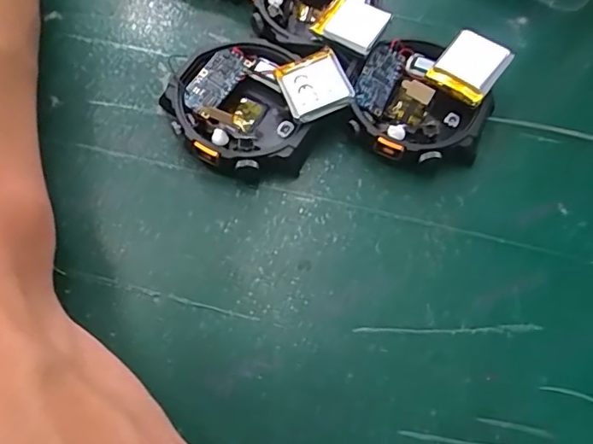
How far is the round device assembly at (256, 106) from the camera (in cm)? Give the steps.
Opposite edges: (159, 98), (352, 96)
Real size ≈ 6.6 cm
Size in the image = √((352 - 159)² + (98 - 96)²) = 193 px
Focal length ≈ 520 px
Distance from the camera = focal length × real size / size in the image = 520 × 6.6 / 193 = 17.8 cm
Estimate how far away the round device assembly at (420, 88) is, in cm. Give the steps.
Opposite edges: (347, 67), (507, 67)
Real size ≈ 5.5 cm
Size in the image = 507 - 347 = 160 px
Distance from the camera = focal length × real size / size in the image = 520 × 5.5 / 160 = 17.9 cm
